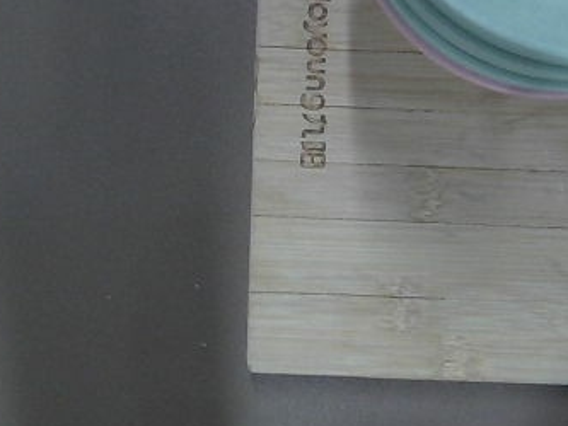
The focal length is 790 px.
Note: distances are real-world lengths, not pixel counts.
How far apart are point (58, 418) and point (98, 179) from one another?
0.103 m

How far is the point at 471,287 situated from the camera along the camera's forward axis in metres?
0.314

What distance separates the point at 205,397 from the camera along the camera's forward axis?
0.337 meters

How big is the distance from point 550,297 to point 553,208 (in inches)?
1.41

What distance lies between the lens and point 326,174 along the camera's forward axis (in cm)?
31.5

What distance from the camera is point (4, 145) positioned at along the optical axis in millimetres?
337

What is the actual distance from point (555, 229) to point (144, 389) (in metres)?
0.183

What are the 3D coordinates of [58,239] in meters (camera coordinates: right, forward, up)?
(-0.094, 0.338, -0.011)

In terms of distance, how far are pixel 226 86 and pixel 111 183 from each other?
2.47 inches

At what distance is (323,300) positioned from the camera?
1.046ft

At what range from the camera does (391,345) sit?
0.318m

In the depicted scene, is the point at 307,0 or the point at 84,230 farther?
the point at 84,230

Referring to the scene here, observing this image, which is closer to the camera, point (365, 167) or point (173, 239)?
point (365, 167)

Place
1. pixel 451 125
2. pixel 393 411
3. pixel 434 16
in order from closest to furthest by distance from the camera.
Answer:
pixel 434 16 → pixel 451 125 → pixel 393 411

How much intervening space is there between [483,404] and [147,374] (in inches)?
5.59

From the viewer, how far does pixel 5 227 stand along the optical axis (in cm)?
33.9

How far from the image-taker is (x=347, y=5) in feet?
1.014

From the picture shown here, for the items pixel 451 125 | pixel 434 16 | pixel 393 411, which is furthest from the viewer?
pixel 393 411

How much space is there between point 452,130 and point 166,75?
120 mm

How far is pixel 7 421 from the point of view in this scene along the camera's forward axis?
344 millimetres

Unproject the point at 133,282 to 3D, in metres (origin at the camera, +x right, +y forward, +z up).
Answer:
(-0.063, 0.336, -0.029)

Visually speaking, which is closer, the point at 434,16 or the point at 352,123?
the point at 434,16

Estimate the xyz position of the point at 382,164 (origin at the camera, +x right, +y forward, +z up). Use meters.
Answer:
(0.040, 0.313, 0.019)
